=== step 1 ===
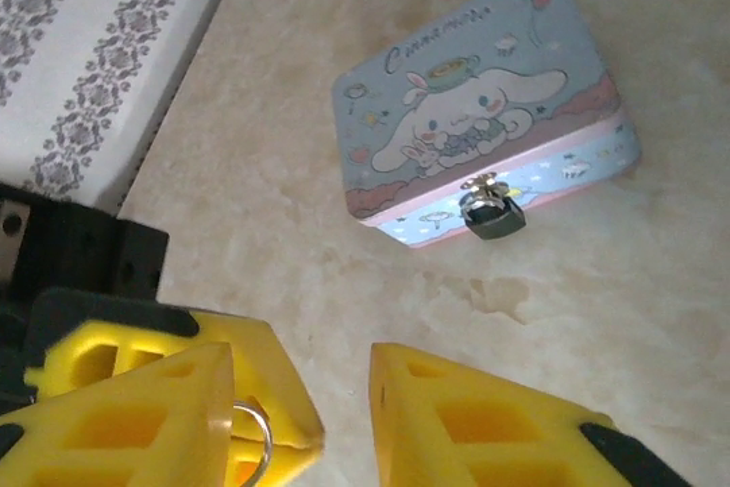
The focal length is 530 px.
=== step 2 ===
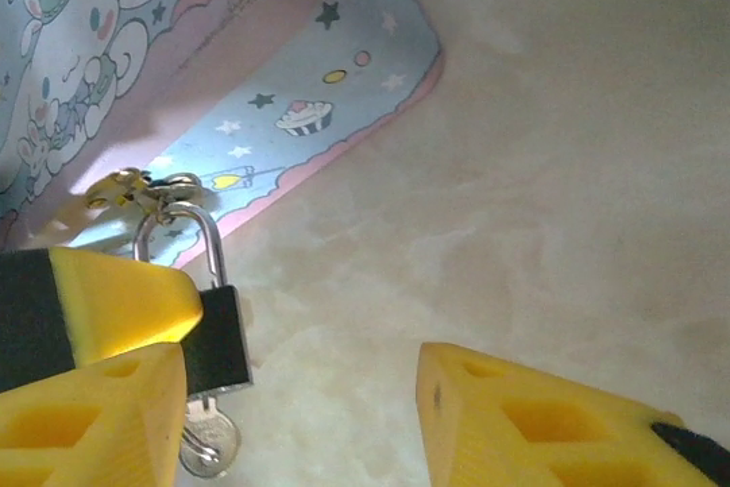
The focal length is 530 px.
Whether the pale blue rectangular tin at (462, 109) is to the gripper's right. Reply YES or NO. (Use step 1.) YES
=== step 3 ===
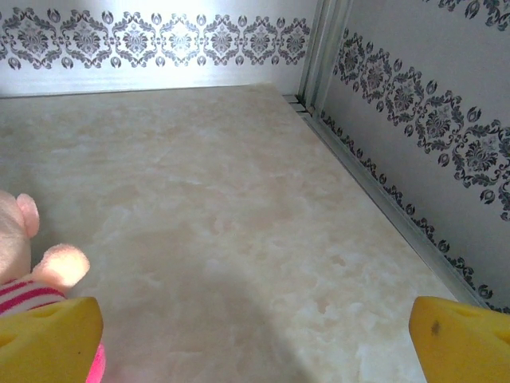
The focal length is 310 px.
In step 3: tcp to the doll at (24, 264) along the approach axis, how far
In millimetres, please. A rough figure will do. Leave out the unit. 83
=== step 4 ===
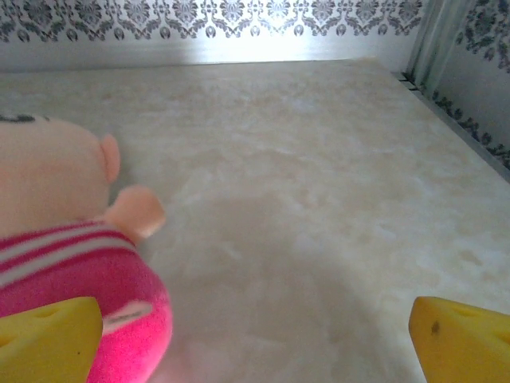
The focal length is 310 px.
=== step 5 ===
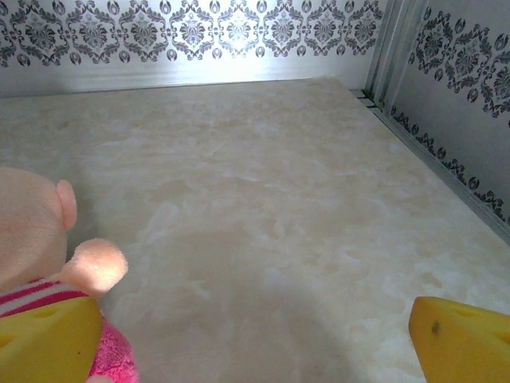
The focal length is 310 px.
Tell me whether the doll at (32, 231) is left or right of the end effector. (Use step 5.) left
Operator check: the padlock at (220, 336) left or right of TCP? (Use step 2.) left
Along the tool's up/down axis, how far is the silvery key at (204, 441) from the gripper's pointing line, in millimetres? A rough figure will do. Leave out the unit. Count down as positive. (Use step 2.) 111
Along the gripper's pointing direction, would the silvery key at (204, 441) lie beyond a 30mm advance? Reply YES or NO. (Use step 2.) YES
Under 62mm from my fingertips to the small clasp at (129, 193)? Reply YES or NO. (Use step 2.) NO
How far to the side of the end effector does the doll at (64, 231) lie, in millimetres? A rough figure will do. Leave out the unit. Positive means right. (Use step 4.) -85
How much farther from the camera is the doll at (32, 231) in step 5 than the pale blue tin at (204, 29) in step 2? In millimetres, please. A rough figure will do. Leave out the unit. 36
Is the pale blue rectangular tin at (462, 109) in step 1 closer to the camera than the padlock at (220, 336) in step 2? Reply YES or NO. NO
